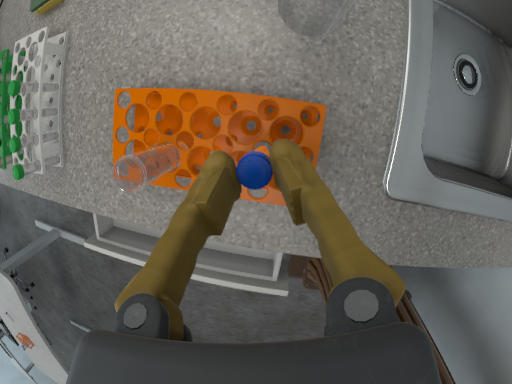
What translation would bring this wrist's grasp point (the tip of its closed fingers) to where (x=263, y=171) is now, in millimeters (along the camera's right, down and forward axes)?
(4, 3, -7)

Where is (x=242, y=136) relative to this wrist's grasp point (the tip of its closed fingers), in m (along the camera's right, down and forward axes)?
(-0.014, -0.044, 0.113)

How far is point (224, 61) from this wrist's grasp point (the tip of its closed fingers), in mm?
159

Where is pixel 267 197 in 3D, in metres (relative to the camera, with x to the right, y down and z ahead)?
(0.011, 0.005, 0.222)

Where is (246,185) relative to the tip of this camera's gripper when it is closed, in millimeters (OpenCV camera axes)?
(-5, 10, -4)

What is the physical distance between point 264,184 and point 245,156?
0.018 meters

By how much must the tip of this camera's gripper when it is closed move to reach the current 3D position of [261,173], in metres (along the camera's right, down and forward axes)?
(0.003, 0.004, -0.006)

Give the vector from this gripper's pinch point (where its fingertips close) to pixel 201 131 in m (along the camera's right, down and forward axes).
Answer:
(-0.058, -0.052, 0.115)

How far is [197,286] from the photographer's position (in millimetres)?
1474

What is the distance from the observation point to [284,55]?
221mm

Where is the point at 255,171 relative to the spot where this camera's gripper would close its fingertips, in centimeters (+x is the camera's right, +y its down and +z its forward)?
(0.0, 0.3, -0.7)

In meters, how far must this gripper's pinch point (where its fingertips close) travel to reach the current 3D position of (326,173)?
0.143

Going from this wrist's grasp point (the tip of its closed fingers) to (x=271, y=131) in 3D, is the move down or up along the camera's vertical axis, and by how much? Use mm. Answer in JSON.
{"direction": "up", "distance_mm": 49}

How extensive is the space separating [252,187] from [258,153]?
0.061ft

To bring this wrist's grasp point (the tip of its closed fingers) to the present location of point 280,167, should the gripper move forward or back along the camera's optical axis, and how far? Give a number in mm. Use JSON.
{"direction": "back", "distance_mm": 25}

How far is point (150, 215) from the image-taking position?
29.4 cm

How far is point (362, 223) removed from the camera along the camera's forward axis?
10.61 inches

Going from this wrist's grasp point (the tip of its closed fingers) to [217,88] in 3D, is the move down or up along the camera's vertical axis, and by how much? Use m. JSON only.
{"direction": "up", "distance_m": 0.096}

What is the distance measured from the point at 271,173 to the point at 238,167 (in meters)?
0.018

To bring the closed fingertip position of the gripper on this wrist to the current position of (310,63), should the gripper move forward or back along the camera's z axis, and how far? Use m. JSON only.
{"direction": "forward", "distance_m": 0.086}
